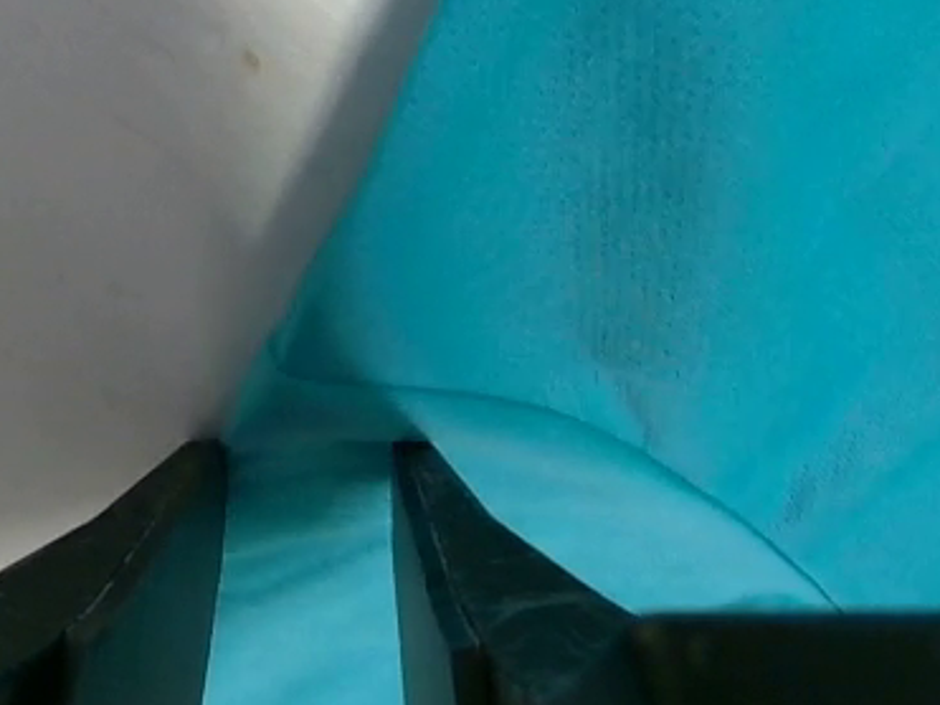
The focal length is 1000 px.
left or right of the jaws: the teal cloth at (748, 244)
Right
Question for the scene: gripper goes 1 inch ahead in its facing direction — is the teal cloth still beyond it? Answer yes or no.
No
